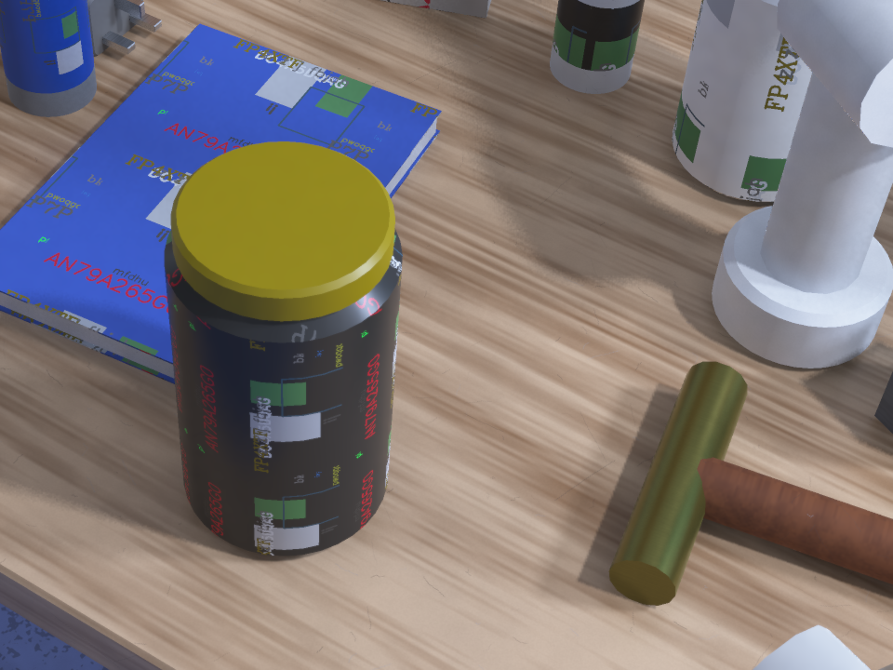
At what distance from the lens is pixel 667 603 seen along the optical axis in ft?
2.104

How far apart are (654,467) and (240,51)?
1.046 ft

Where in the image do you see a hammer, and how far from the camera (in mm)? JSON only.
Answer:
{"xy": [730, 500], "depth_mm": 650}

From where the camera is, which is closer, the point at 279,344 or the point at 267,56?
the point at 279,344

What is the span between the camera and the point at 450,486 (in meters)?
0.672

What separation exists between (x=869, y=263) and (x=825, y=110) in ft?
0.343

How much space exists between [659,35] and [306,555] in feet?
1.250

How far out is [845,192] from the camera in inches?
26.23

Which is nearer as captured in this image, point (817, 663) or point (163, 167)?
point (817, 663)

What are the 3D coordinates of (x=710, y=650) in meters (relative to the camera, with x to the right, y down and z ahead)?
(0.101, 0.121, 0.628)

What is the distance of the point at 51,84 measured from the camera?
2.595 feet

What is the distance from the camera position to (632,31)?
0.823 m

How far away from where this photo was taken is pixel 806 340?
710 millimetres

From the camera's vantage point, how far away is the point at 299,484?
604 millimetres

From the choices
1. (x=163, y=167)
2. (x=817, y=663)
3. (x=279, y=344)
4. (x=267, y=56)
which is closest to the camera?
(x=817, y=663)

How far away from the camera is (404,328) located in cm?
72.9

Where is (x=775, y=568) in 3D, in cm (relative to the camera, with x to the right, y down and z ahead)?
(13.1, 9.3, 65.6)

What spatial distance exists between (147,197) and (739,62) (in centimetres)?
27.6
